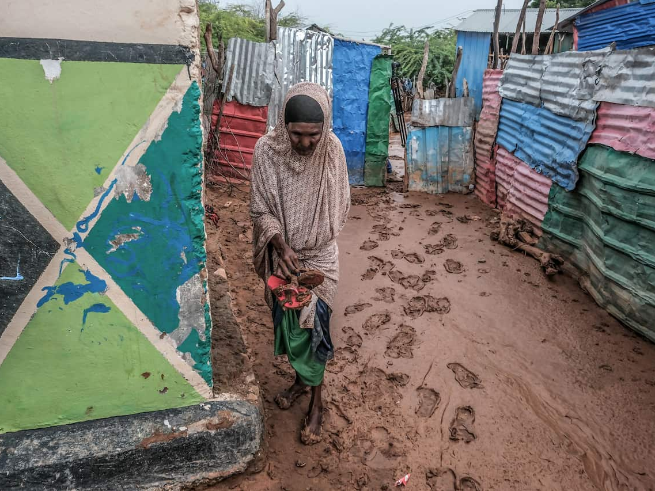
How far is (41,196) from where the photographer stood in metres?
1.56

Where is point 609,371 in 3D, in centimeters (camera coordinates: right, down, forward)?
(192, 86, 317)

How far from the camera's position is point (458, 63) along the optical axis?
7.62 m

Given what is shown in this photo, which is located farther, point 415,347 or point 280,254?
point 415,347

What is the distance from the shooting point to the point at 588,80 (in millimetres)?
4154

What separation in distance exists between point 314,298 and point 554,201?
346 centimetres

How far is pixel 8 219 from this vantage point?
5.09 feet

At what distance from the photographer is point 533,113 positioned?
5.28 meters

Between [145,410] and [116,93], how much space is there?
1234 mm

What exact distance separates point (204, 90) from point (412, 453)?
6651 millimetres

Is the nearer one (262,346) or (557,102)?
(262,346)

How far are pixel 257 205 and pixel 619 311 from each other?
10.2ft

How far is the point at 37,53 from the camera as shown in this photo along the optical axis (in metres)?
1.44

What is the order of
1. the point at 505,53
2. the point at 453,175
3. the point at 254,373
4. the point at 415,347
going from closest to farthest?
1. the point at 254,373
2. the point at 415,347
3. the point at 453,175
4. the point at 505,53

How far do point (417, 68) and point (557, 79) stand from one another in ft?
52.3

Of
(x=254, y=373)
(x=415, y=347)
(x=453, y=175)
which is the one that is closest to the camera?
(x=254, y=373)

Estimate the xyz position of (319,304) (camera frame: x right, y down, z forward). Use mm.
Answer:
(-42, 297, 2336)

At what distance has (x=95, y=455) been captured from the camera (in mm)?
1756

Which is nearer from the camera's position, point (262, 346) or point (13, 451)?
point (13, 451)

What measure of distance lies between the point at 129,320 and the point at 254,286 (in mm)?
2527

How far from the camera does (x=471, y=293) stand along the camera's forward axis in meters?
4.26

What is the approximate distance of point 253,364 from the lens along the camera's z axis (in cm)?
303

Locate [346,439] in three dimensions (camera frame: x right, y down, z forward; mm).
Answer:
(101, 1038, 2473)
